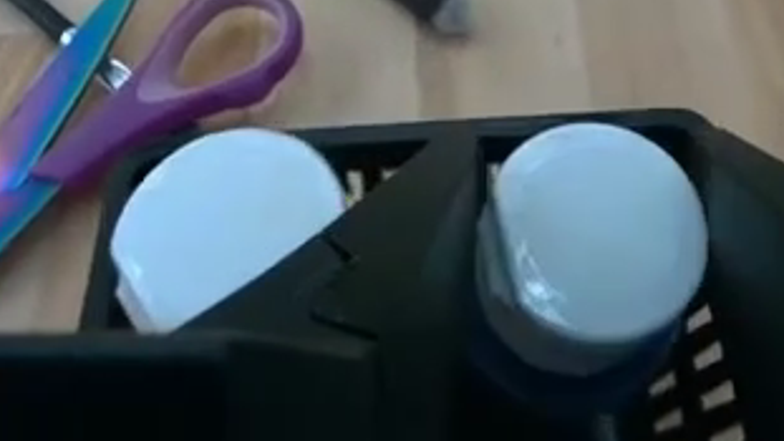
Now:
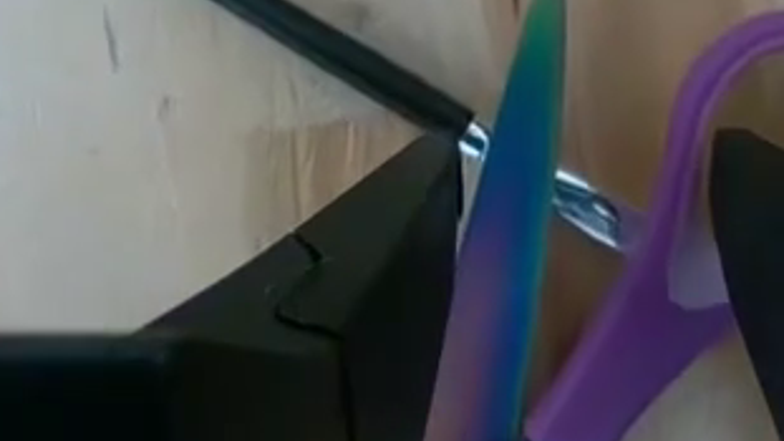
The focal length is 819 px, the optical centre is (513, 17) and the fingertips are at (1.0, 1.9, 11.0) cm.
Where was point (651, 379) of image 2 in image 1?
[103, 133]
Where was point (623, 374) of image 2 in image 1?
[88, 129]
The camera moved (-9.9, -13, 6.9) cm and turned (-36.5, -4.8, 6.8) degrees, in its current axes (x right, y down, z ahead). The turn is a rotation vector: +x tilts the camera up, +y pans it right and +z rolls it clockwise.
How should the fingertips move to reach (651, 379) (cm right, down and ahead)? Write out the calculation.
Match in image 1: (103, 133)
Lens distortion: small
Corrected for the turn = (103, 133) rotated by (36.5, 4.8, -6.8) degrees = (135, -368)
Disparity in y = -368 − 379 = -747 px
Pixels from centre = -368 − 17 = -385 px
Depth = (focal length × move down − pixels from centre × move ahead) ÷ disparity = (819 × (-13) − (-385) × 6.9) ÷ (-747) = (-10647 − (-2656.5)) ÷ (-747) = -7990.5 ÷ (-747) = 10.7 cm
Right of the camera = (x − centre x) × depth ÷ focal length = (651 − 513) × 10.7 ÷ 819 = 1.8 cm
Down from the camera = (y − centre y) × depth ÷ focal length = (379 − 17) × 10.7 ÷ 819 = 4.7 cm
From the fingertips = (right, down, depth) − fingertips = (1.8, 4.7, 10.7) − (1.0, 1.9, 11.0) = (0.8, 2.8, -0.3) cm
Would closing now pinch that exact spot? no
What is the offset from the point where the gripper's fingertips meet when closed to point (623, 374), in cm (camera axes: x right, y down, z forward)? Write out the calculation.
Match in image 1: (88, 129)
Lens distortion: small
Corrected for the turn = (88, 129) rotated by (36.5, 4.8, -6.8) degrees = (118, -370)
Disparity in y = -370 − 374 = -744 px
Pixels from centre = -370 − 17 = -387 px
Depth = (focal length × move down − pixels from centre × move ahead) ÷ disparity = (819 × (-13) − (-387) × 6.9) ÷ (-744) = (-10647 − (-2670.3)) ÷ (-744) = -7976.7 ÷ (-744) = 10.7 cm
Right of the camera = (x − centre x) × depth ÷ focal length = (623 − 513) × 10.7 ÷ 819 = 1.4 cm
Down from the camera = (y − centre y) × depth ÷ focal length = (374 − 17) × 10.7 ÷ 819 = 4.7 cm
From the fingertips = (right, down, depth) − fingertips = (1.4, 4.7, 10.7) − (1.0, 1.9, 11.0) = (0.4, 2.8, -0.3) cm
Would closing now pinch that exact spot? no
